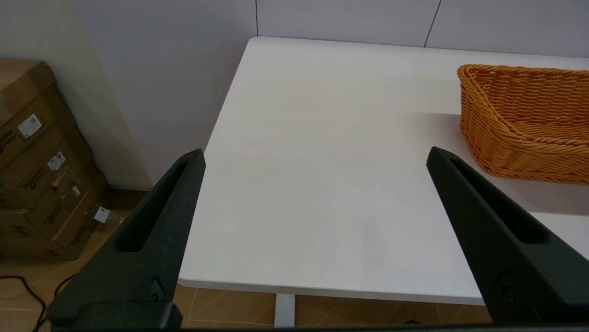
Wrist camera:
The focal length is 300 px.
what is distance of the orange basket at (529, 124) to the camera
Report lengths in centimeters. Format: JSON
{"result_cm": 47.4}
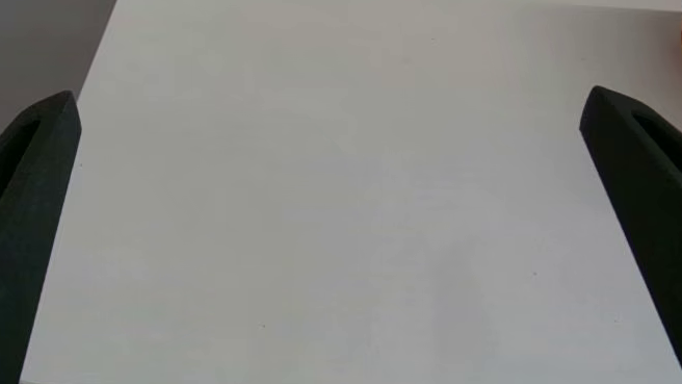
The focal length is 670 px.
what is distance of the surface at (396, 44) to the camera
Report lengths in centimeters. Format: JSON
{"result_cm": 46.1}
